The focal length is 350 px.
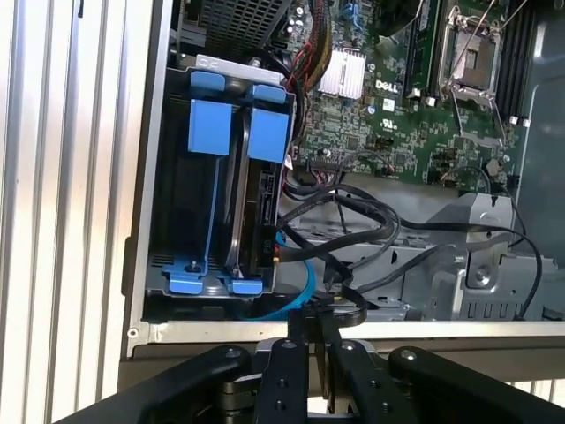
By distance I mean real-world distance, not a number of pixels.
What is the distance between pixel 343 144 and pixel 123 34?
0.224 metres

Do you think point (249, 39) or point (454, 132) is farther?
point (454, 132)

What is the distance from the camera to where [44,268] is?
0.958ft

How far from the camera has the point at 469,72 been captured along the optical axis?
1.269ft

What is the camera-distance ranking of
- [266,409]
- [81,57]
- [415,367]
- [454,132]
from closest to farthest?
[266,409]
[415,367]
[81,57]
[454,132]

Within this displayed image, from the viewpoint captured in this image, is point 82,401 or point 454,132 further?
point 454,132

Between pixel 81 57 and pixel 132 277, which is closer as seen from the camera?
pixel 132 277

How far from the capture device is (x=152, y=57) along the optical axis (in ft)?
0.513

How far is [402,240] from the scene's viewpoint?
31.3 centimetres

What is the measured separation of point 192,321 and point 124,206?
7.22 inches

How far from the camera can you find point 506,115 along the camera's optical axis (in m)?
0.401

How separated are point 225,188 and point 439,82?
295mm

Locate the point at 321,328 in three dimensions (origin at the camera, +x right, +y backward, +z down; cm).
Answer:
(1.6, -14.0, 4.5)

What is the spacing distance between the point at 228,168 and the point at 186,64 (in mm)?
58

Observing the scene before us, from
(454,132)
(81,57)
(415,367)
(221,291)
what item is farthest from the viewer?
(454,132)

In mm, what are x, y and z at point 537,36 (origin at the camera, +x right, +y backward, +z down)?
(305, -413, -215)

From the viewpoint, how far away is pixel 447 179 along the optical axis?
1.292 ft

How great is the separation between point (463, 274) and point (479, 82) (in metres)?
0.270

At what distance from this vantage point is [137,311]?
16.1 cm

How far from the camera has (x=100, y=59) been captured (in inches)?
11.69

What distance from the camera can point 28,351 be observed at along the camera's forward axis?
292 mm

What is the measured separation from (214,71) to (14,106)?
209 millimetres

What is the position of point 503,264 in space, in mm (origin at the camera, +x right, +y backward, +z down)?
(205, -320, 44)
